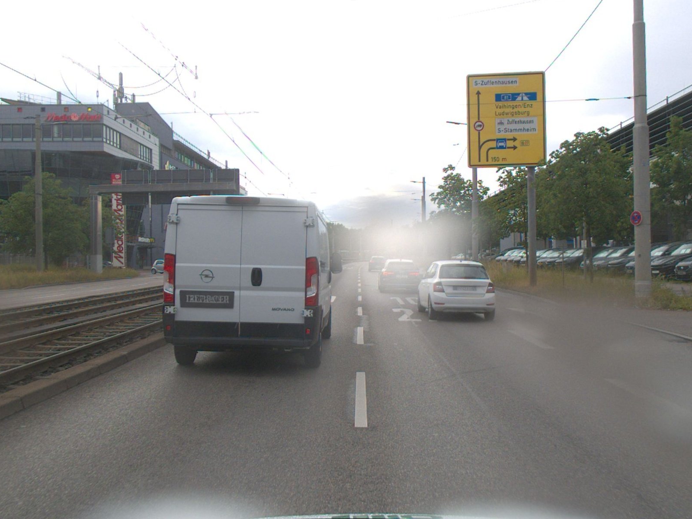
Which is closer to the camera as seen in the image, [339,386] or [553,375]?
[339,386]

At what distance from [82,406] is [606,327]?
11998 millimetres

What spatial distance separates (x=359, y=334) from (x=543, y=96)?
1931cm

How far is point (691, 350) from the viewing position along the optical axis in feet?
39.1

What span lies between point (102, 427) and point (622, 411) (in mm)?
5008

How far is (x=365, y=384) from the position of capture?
829cm

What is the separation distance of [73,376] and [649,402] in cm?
636

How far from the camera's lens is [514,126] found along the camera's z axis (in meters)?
29.3

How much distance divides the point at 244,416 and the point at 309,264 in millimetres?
1831

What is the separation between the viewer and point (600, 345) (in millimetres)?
12456

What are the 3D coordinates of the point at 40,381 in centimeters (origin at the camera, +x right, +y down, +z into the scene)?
(-326, 123, 746)

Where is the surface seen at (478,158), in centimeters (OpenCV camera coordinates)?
(562, -406, 2948)

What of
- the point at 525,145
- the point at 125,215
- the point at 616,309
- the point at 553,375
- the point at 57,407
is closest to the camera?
the point at 57,407

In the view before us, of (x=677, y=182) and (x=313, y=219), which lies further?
(x=677, y=182)

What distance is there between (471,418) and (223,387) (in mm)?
2964

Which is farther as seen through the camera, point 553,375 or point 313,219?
point 553,375

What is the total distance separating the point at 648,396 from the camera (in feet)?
25.9

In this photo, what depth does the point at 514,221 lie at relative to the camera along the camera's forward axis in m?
34.7

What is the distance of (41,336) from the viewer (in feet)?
41.0

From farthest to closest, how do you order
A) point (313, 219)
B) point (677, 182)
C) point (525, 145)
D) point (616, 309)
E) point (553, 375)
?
point (677, 182), point (525, 145), point (616, 309), point (553, 375), point (313, 219)

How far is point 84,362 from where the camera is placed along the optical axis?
979 cm

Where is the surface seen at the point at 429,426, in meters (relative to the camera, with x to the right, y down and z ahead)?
(0.76, 1.46, 6.41)

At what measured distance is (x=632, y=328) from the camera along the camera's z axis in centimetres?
1539
